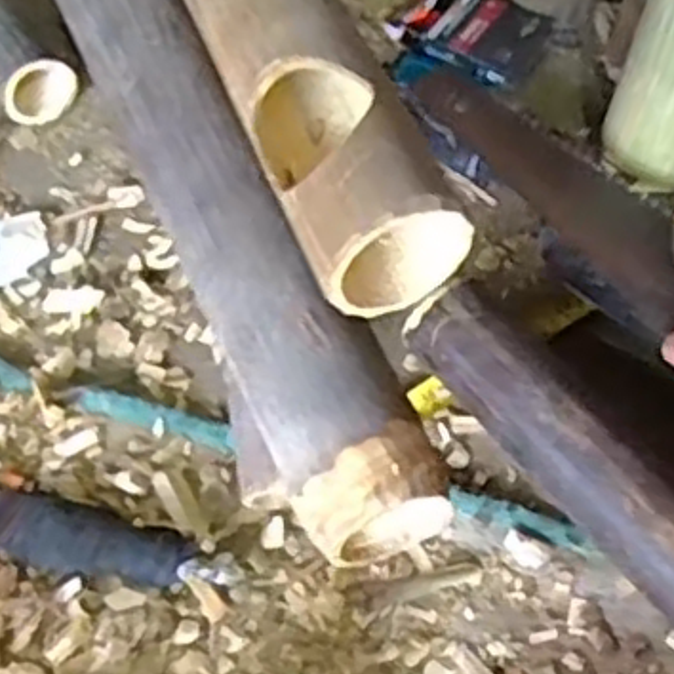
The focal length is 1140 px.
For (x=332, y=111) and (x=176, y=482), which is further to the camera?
(x=176, y=482)

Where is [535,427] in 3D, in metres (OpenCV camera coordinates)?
(0.103, 0.047, 0.588)

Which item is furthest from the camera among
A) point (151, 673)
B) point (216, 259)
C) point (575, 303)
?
point (575, 303)

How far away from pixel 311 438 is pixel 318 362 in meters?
0.029

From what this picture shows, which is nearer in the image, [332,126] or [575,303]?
[332,126]

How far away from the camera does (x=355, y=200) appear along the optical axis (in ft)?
1.338

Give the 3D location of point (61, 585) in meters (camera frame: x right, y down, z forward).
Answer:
(-0.140, 0.127, 0.592)

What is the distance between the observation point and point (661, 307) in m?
0.619

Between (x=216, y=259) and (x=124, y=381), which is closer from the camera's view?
(x=216, y=259)

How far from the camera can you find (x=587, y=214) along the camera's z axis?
64.7 cm

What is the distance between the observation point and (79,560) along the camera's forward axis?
59.5cm

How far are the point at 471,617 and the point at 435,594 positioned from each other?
22 millimetres

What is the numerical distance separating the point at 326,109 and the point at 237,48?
0.050 meters

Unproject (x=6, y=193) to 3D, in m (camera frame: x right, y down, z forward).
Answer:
(-0.218, -0.095, 0.760)

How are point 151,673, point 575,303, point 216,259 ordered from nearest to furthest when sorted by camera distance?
point 216,259, point 151,673, point 575,303

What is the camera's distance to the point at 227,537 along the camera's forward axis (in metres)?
0.613

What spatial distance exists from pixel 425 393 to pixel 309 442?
231 millimetres

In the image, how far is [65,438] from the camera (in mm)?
647

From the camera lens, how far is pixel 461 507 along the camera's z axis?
1.987ft

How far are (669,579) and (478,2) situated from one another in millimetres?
423

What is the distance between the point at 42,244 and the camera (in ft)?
2.401

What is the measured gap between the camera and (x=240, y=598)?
595 millimetres

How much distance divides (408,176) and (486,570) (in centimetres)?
26.3
